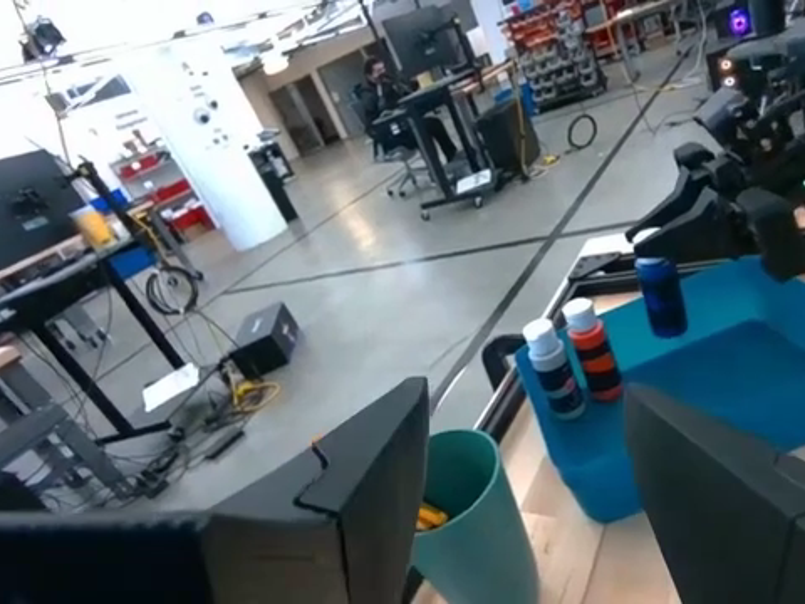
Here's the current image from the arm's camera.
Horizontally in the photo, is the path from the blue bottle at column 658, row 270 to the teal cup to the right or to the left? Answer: left
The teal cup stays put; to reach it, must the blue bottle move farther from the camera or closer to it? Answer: closer
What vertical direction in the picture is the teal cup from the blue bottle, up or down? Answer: down
